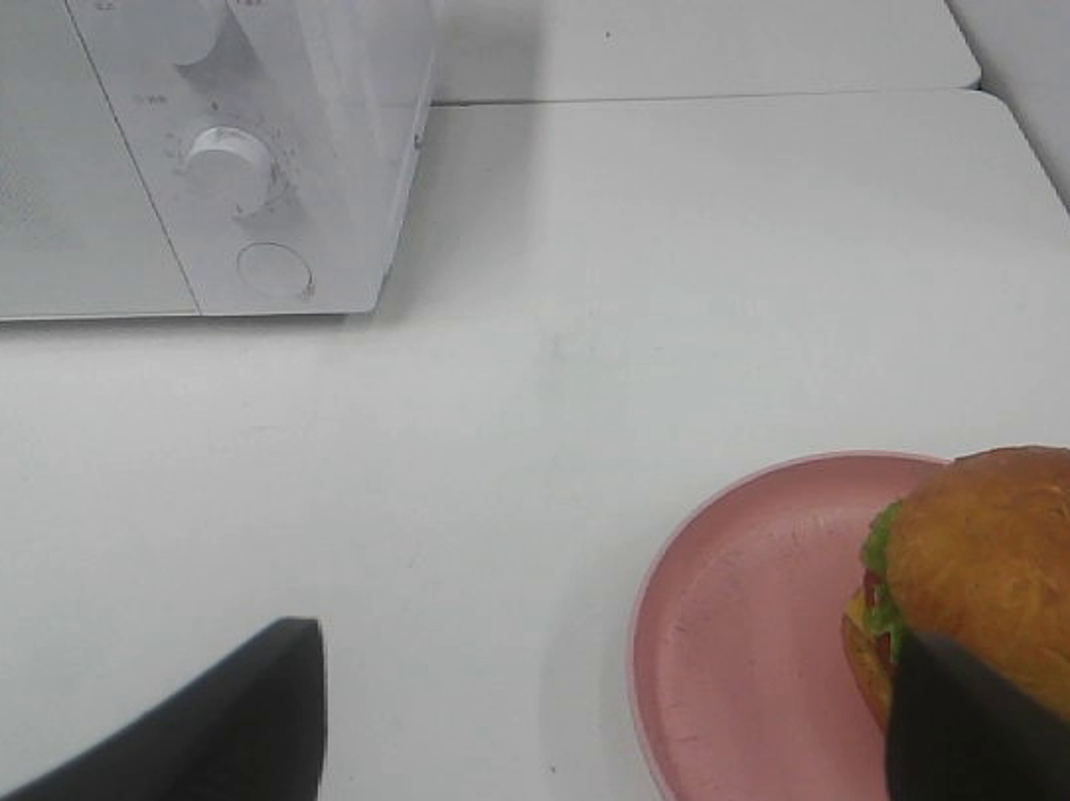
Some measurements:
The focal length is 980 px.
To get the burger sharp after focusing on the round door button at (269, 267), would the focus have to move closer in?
yes
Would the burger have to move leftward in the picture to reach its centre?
yes
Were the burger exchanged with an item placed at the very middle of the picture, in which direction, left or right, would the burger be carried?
left
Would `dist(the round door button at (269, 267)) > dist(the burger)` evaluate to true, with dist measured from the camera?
yes
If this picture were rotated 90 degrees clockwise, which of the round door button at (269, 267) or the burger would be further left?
the burger
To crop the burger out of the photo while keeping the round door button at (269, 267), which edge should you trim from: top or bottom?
bottom
